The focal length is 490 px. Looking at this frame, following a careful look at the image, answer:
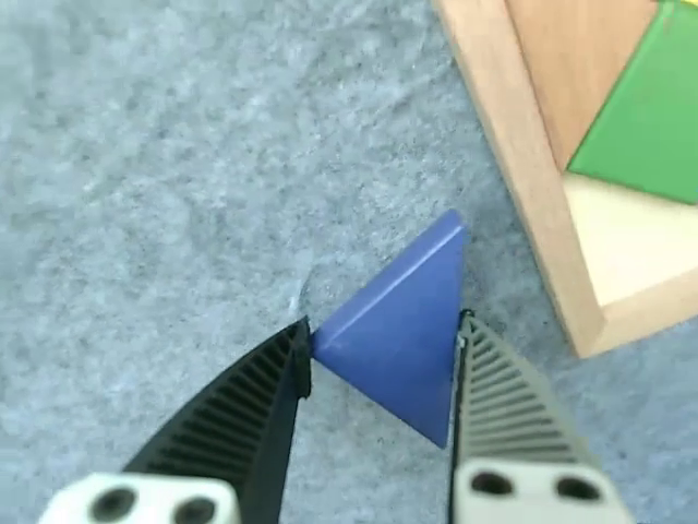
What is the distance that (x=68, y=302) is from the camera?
132 millimetres

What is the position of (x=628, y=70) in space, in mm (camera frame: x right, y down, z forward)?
(55, -38, 97)

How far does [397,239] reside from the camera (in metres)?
0.127

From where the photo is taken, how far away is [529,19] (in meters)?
0.091

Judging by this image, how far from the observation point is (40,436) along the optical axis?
160 mm

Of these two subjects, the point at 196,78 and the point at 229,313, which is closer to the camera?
the point at 196,78

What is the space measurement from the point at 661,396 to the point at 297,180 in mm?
144

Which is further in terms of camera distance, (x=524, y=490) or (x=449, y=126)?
(x=449, y=126)

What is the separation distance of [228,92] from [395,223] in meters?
0.050

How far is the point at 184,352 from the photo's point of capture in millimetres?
144

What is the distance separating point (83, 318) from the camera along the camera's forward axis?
0.443 feet

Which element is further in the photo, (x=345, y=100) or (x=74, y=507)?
(x=345, y=100)

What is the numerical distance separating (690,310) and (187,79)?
0.142 metres

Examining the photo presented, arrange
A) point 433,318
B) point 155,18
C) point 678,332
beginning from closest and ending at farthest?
point 155,18
point 433,318
point 678,332

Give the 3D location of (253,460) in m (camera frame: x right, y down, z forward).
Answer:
(-0.016, 0.034, 0.084)

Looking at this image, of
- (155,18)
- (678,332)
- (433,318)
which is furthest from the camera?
(678,332)

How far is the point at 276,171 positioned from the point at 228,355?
60 mm

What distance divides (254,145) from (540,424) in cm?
8.1

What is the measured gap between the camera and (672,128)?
10.4cm

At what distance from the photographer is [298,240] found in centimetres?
12.5

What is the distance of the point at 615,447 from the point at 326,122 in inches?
6.23

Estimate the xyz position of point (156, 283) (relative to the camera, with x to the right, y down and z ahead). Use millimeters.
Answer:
(-50, 6, 130)

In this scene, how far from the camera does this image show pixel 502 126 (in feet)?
0.338
